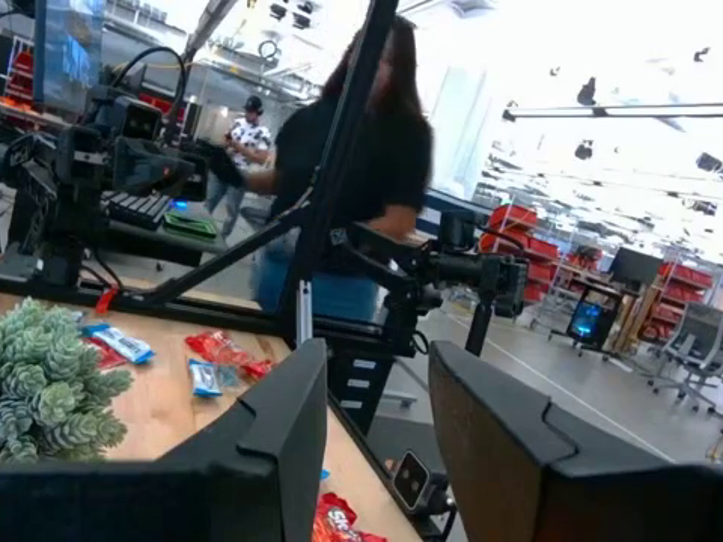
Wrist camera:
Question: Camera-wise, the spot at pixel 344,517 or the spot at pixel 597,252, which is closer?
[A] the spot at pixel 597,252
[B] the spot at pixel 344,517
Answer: B

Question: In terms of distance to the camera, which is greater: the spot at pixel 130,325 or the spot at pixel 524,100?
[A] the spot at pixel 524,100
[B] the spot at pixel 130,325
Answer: A

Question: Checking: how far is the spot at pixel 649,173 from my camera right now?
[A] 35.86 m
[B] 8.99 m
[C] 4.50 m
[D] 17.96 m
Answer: C

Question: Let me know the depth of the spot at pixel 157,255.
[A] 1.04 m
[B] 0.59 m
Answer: A

